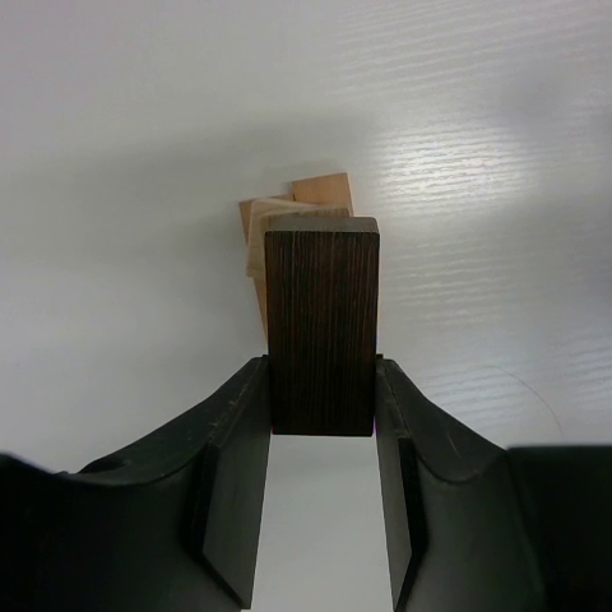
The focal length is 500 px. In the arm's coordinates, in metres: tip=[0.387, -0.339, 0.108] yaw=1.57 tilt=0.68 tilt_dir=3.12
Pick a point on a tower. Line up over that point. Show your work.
Tower: at (310, 202)
Where the gripper would land: (322, 368)
Offset right in the picture ≈ -0.006 m
Offset up in the picture ≈ 0.050 m
Picture right, in the arm's axes = (cos(yaw), sin(yaw)) = (cos(1.57), sin(1.57)) = (0.001, 1.000)
Picture up, in the arm's axes = (-sin(yaw), cos(yaw)) = (-1.000, 0.001)
Move = offset right × picture right + offset up × picture up = -0.006 × (0.001, 1.000) + 0.050 × (-1.000, 0.001) = (-0.050, -0.006) m
Goal = tip + move = (0.387, -0.339) + (-0.050, -0.006) = (0.337, -0.345) m
Length of the move = √((-0.050)² + (-0.006)²) = 0.050 m
Lined up already (within 0.02 m)? 0.050 ≥ 0.02, so no
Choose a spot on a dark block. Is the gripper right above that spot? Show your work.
Dark block: at (321, 281)
Where the gripper would land: (322, 368)
Offset right in the picture ≈ 0.001 m
Offset up in the picture ≈ 0.028 m
Picture right, in the arm's axes = (cos(yaw), sin(yaw)) = (cos(1.57), sin(1.57)) = (0.001, 1.000)
Picture up, in the arm's axes = (-sin(yaw), cos(yaw)) = (-1.000, 0.001)
Move = offset right × picture right + offset up × picture up = 0.001 × (0.001, 1.000) + 0.028 × (-1.000, 0.001) = (-0.028, 0.001) m
Goal = tip + move = (0.387, -0.339) + (-0.028, 0.001) = (0.359, -0.338) m
Length of the move = √((-0.028)² + 0.001²) = 0.028 m
Lined up (within 0.02 m)? 0.028 ≥ 0.02, so no
